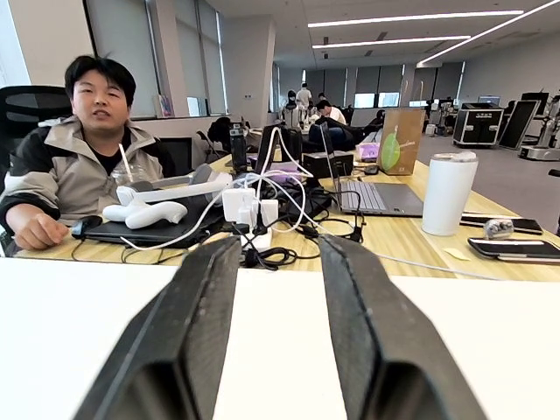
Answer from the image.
In the comparison between the surface at (58, 345) and the surface at (112, 266), the closer to the camera is the surface at (58, 345).
The surface at (119, 90) and the surface at (112, 266) sit about 69 centimetres from each other.
The distance from the camera to the surface at (119, 90) is 89 centimetres.
From the viewpoint of this photo, the surface at (101, 115) is 86 centimetres away.
In this image, the depth of the surface at (184, 263) is roughly 7 centimetres.
